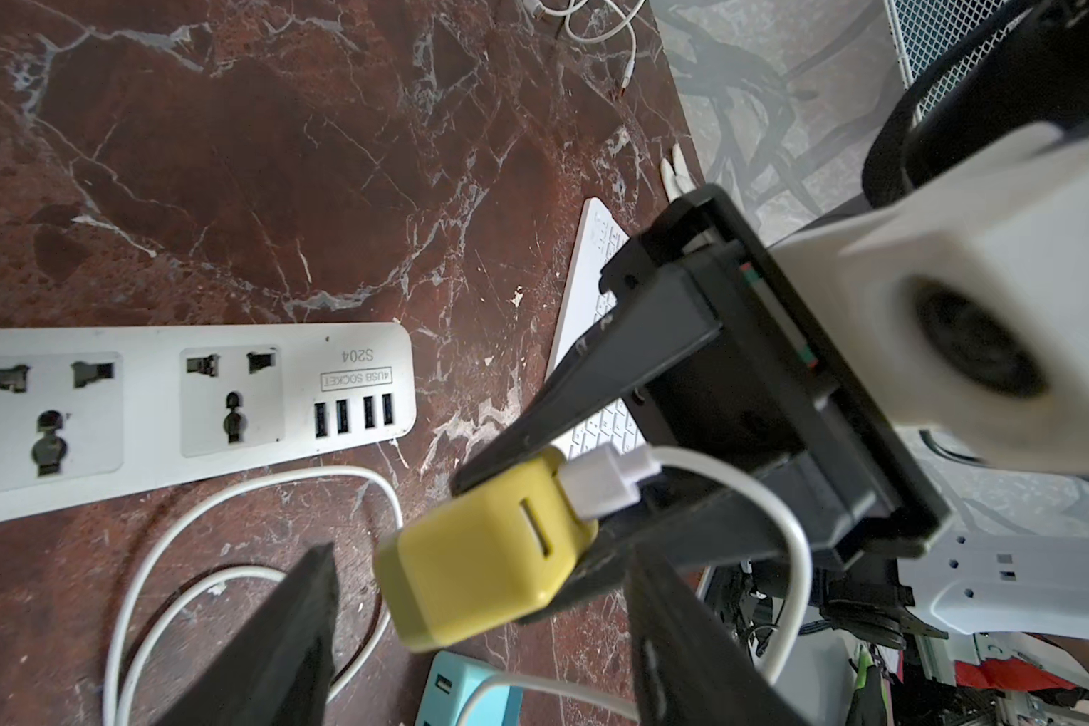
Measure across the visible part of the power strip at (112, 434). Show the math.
True span ≈ 4.9 cm
Endpoints: (90, 328), (125, 494)
Span in pixels = √((125 - 90)² + (494 - 328)²) = 170 px
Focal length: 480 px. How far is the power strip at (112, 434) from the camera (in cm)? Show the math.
Depth = focal length × true span / span in pixels = 480 × 4.9 / 170 = 13.8 cm
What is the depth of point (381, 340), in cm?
21.5
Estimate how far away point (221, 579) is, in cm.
18.4
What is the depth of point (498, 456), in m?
0.12
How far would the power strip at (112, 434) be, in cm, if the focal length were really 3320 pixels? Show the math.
Depth = focal length × true span / span in pixels = 3320 × 4.9 / 170 = 95.7 cm
